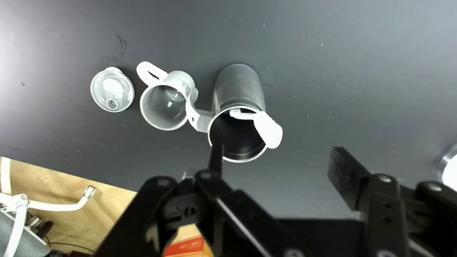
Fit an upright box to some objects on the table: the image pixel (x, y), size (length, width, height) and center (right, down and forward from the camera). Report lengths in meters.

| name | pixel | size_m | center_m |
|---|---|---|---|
| white plastic lid | [111, 89] | [0.085, 0.083, 0.018] | [-0.242, -0.080, 0.553] |

